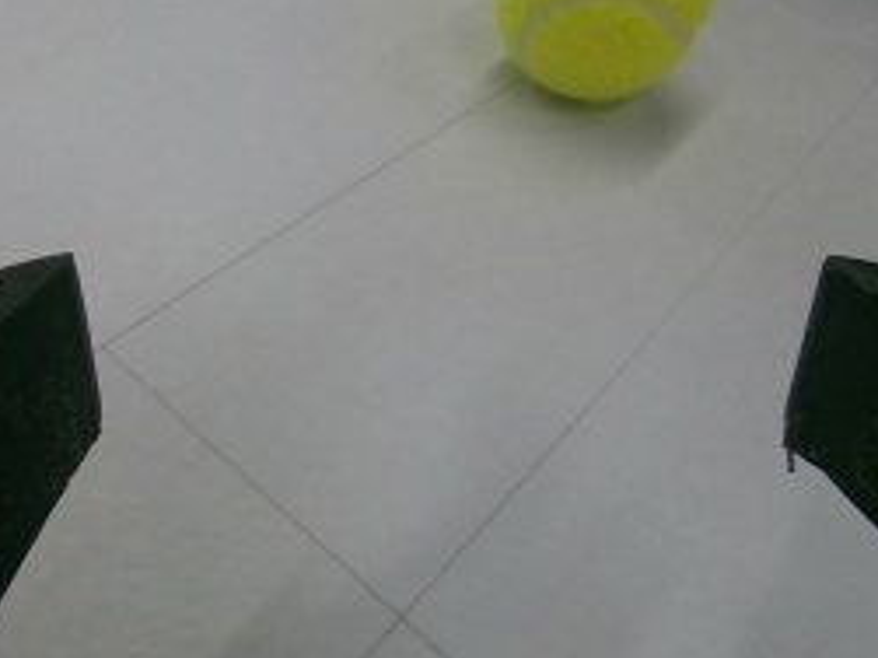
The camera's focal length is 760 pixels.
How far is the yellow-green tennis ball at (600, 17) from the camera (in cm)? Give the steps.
True span ≈ 6.1 cm
Edge pixels: (498, 17), (704, 17)
Span in the image = 704 − 498 = 206 px
Depth = focal length × true span ÷ span in the image = 760 × 6.1 ÷ 206 = 22.5 cm
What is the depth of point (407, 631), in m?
0.136
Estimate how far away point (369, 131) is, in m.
0.236
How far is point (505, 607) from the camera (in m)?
0.140
